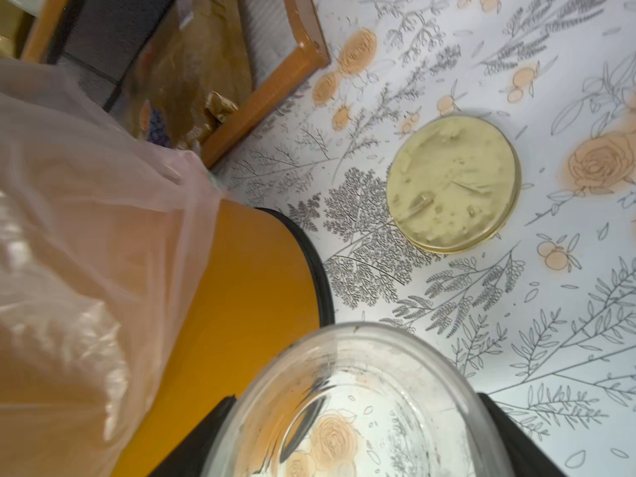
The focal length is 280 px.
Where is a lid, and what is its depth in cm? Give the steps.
Pixel: (455, 170)
Endpoints: (417, 131), (488, 237)
Size in pixels = √((488 − 417)² + (237 − 131)²) = 128 px
Physical size ≈ 8.3 cm
Depth = focal length × physical size / size in pixels = 280 × 8.3 / 128 = 18.2 cm
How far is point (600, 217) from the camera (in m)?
0.149
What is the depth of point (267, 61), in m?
0.319
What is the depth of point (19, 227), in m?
0.084
